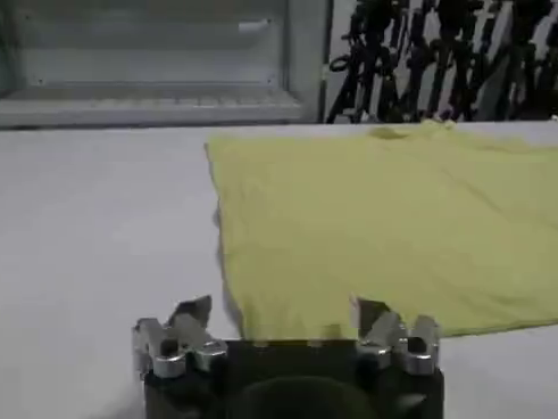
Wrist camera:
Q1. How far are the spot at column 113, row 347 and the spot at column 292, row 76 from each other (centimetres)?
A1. 111.1 cm.

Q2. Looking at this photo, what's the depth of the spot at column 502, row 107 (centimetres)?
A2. 136.0 cm.

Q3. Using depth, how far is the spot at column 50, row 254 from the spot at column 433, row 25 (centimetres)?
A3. 138.7 cm.

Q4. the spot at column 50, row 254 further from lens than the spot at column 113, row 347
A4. Yep.

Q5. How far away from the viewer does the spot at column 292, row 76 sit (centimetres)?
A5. 119.1 cm.

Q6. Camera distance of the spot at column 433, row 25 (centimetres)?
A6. 129.0 cm.

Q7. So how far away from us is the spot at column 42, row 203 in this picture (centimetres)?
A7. 35.8 cm.

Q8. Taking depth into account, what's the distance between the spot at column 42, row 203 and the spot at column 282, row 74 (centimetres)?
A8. 109.6 cm.

